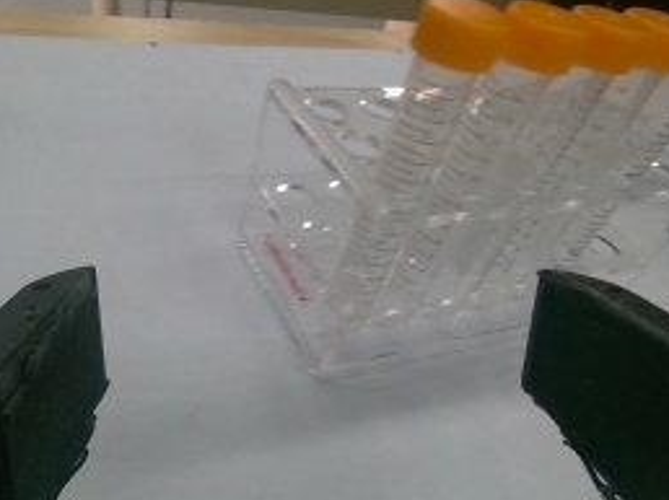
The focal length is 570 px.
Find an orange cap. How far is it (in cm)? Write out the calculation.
Pixel: (460, 34)
Edges: (417, 21), (505, 45)
Size in the image = sqrt((505 - 417)**2 + (45 - 21)**2) = 91 px
True size ~ 2.2 cm
Distance from the camera = focal length * true size / size in the image = 570 * 2.2 / 91 = 13.8 cm
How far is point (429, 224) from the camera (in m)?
0.164
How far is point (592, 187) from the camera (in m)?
0.191
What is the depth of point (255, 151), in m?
0.305
